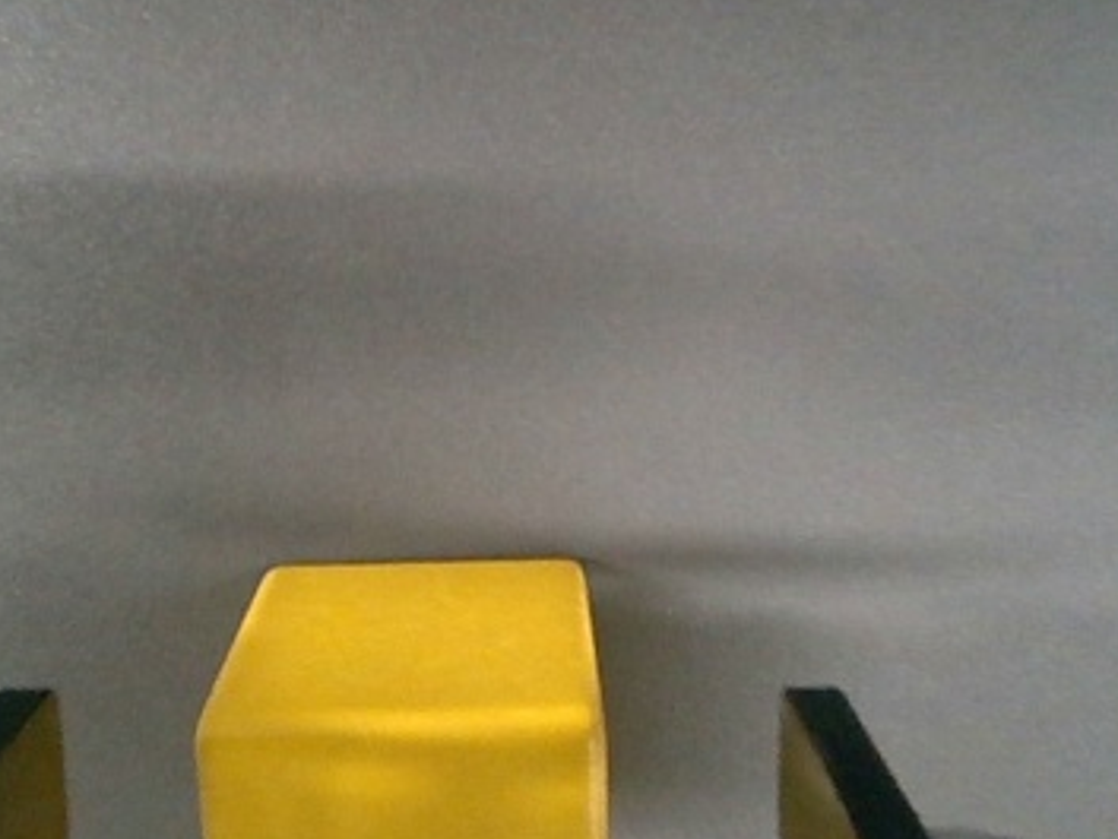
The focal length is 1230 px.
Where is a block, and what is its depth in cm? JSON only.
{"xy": [400, 805], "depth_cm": 14.1}
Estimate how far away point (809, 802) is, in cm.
13.6
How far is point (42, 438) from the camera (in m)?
0.187
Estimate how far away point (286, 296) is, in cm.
18.4
